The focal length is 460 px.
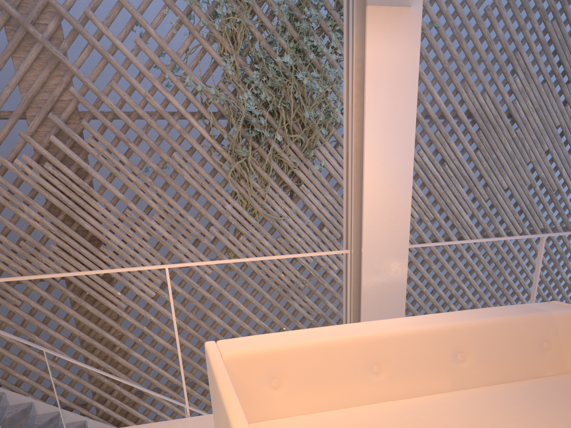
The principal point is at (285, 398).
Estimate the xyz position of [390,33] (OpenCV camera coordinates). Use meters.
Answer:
(0.26, -0.92, 1.15)

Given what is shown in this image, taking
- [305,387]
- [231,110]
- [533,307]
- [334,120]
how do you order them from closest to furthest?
1. [305,387]
2. [533,307]
3. [231,110]
4. [334,120]

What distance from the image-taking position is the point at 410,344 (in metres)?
1.08

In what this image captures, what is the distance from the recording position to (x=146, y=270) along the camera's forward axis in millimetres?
2628

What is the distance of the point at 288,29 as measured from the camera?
245cm

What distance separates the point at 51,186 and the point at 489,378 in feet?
7.58

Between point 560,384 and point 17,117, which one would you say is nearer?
point 560,384

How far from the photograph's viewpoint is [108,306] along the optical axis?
8.63 ft

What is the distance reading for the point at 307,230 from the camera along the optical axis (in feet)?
9.42

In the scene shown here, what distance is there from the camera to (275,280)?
292 centimetres

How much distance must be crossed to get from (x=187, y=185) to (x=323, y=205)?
843 millimetres

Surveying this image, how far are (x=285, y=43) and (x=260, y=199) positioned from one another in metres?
0.78

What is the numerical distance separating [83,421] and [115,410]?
0.72ft

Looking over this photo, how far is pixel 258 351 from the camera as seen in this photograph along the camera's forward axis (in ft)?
3.30

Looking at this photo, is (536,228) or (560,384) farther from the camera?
(536,228)

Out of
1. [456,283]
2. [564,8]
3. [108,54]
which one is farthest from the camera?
[456,283]

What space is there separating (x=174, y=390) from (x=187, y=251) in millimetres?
914

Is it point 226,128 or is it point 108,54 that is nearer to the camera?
point 108,54

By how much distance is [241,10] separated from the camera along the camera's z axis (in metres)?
2.34

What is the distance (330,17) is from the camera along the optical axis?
2502mm

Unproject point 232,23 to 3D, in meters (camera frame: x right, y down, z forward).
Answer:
(-0.27, -1.91, 2.33)

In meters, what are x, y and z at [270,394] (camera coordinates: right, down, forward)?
(-0.03, -0.01, 1.01)

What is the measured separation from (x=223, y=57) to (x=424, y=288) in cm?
191
